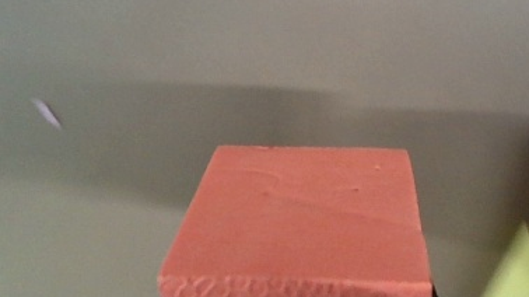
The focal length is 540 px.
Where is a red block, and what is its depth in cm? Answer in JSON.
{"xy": [297, 286], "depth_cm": 11.3}
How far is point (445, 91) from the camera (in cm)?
23.2
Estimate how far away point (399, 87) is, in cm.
23.3
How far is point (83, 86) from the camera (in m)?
0.24
